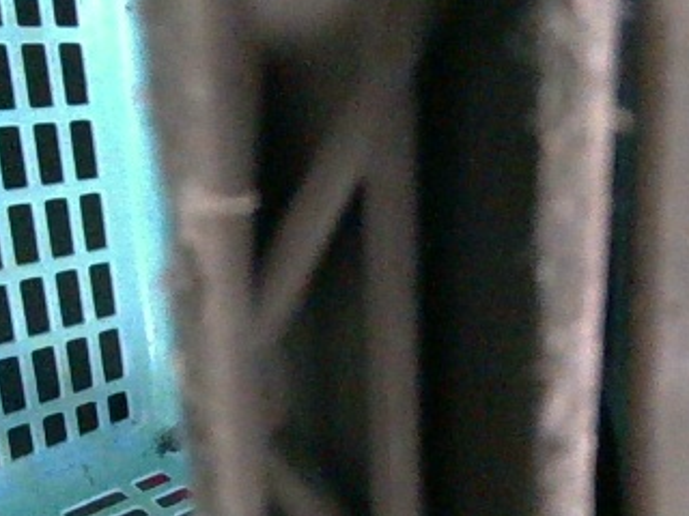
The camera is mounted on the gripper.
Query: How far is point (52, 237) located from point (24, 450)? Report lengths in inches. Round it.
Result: About 3 in.
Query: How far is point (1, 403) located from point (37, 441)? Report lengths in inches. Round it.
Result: About 1 in.
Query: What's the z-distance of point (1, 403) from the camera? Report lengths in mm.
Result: About 319 mm.
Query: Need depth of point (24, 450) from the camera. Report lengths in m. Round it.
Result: About 0.33 m.
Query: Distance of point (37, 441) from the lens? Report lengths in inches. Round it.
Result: About 13 in.
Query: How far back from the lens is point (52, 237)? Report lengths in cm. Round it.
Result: About 32 cm.
